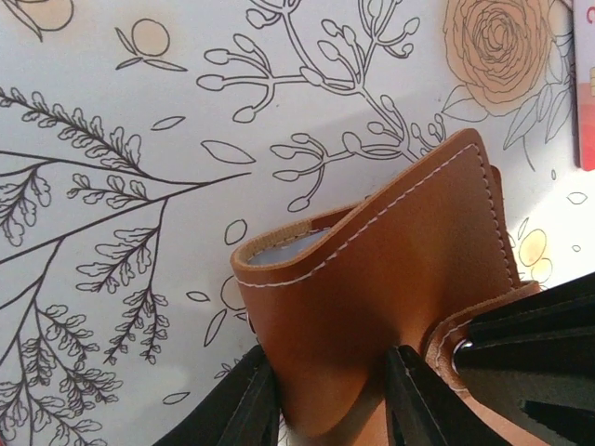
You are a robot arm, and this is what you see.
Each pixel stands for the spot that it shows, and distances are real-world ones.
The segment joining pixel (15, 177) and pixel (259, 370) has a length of 0.06 m.
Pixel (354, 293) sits 0.08 m from the camera.
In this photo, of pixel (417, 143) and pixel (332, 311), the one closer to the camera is pixel (332, 311).
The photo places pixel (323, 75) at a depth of 0.09 m.
